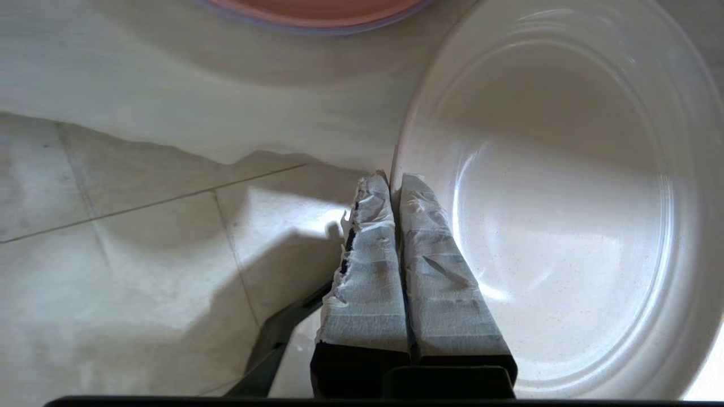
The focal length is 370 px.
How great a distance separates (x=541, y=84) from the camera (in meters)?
0.164

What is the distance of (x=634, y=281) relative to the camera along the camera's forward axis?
189 millimetres

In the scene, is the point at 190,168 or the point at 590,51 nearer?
the point at 590,51

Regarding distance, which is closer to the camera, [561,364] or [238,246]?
[561,364]

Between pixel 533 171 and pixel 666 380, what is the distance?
11.6 centimetres

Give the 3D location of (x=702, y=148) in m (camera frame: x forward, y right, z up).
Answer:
(0.181, 0.168, 0.029)

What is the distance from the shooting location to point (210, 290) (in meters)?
0.635

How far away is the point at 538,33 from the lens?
0.510 ft

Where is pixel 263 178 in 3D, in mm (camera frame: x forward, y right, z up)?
(655, -177, 52)

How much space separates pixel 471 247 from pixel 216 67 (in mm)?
144

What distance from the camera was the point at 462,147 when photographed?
0.516ft

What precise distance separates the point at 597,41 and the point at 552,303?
12.3 cm

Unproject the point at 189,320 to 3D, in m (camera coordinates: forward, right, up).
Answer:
(0.626, -0.298, -0.194)

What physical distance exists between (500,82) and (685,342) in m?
0.155

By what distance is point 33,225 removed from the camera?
544mm

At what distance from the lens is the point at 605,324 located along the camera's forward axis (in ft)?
0.604

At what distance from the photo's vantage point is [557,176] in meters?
0.177

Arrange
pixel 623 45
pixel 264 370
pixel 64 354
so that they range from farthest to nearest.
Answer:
pixel 64 354
pixel 264 370
pixel 623 45

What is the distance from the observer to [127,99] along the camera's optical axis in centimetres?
18.1

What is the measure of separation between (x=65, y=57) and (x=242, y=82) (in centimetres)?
7.5

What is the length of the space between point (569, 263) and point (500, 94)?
3.59 inches

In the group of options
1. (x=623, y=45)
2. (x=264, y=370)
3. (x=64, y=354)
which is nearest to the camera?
(x=623, y=45)

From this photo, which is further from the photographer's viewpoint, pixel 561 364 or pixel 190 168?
pixel 190 168
